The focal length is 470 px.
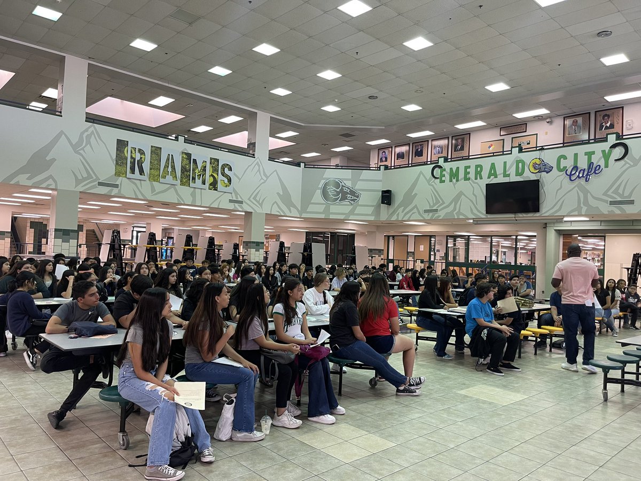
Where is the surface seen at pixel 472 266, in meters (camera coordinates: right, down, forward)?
(6.49, 1.13, 20.03)

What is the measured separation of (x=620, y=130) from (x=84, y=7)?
16.4 meters

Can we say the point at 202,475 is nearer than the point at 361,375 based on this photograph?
Yes

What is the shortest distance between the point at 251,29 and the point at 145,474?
10.6m

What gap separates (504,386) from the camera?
5.99 m

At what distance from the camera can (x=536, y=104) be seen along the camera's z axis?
636 inches

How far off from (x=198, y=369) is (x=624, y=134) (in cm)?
1700

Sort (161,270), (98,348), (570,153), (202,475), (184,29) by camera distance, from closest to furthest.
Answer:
(202,475) < (98,348) < (161,270) < (184,29) < (570,153)

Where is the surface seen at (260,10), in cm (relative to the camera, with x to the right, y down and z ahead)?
(-134, -512, 1046)

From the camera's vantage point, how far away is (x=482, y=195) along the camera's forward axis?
17078mm

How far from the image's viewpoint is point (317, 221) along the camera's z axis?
22.3 m

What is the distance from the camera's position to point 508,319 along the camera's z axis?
23.6 feet

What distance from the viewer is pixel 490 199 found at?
55.1ft

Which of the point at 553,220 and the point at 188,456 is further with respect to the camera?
the point at 553,220

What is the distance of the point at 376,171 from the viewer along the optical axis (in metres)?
19.9

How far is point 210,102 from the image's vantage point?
659 inches

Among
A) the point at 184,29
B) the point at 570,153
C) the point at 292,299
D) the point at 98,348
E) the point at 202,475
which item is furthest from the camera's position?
the point at 570,153

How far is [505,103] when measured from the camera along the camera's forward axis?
16.0 meters

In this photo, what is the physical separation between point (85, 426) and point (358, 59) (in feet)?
37.4

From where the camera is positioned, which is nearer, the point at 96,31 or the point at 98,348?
the point at 98,348

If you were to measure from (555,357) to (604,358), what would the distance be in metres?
0.74

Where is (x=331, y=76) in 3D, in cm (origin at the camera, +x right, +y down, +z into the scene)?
(33, -494, 1416)

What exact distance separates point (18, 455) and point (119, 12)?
10.4 m
